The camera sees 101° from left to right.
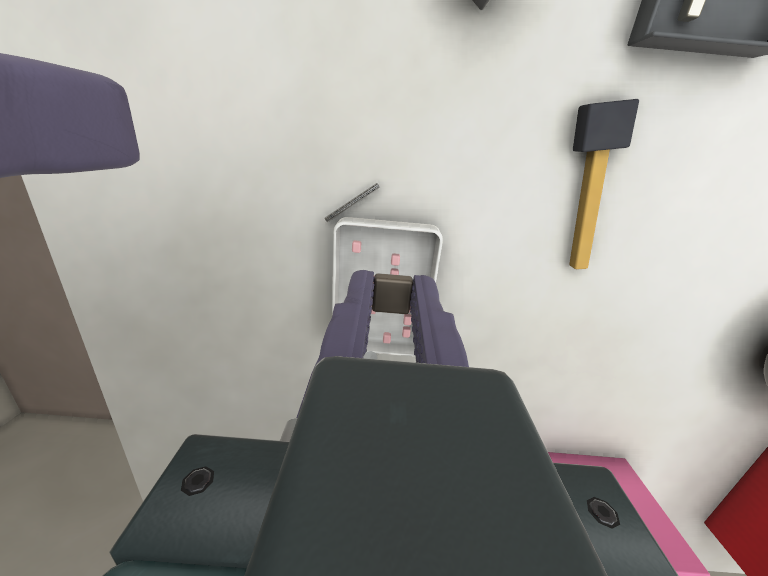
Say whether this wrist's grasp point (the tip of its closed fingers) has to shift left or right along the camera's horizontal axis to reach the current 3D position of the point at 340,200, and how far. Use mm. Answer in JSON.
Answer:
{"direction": "left", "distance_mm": 46}

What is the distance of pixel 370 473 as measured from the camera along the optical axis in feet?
0.109

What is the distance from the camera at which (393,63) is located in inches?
10.05

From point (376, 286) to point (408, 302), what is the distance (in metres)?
0.019

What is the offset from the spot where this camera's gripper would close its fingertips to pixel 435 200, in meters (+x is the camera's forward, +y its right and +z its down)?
(0.130, 0.044, -0.082)

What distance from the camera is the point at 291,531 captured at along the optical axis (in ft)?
0.091

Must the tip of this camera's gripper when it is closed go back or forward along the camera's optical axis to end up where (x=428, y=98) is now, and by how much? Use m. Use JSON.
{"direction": "forward", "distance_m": 0.096}

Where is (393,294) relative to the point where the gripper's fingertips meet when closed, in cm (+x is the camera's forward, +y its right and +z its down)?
(-0.7, 0.0, 0.4)

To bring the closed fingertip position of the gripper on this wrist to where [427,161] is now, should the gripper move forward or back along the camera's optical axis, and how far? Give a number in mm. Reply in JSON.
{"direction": "forward", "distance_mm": 116}

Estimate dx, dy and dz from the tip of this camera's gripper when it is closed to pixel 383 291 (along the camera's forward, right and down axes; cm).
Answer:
(-0.8, -0.5, 0.2)

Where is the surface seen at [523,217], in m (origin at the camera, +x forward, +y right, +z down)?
(0.303, 0.133, -0.067)

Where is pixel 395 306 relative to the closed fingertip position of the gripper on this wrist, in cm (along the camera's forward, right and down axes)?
(-0.4, 0.1, 1.0)

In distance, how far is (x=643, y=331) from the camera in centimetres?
35.2

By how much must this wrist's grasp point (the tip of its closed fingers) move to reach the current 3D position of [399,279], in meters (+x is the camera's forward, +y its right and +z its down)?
(-0.009, 0.003, -0.004)

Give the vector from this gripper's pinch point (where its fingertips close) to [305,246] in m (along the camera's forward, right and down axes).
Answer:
(0.153, -0.084, -0.041)

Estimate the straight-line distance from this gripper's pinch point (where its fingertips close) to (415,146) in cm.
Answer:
16.8

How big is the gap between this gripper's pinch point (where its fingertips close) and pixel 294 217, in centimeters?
18.1

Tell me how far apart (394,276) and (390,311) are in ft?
0.061

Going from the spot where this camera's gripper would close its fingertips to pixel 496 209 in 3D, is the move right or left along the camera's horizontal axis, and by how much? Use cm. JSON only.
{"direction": "right", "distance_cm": 10.2}

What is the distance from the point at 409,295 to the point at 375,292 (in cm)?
1.7
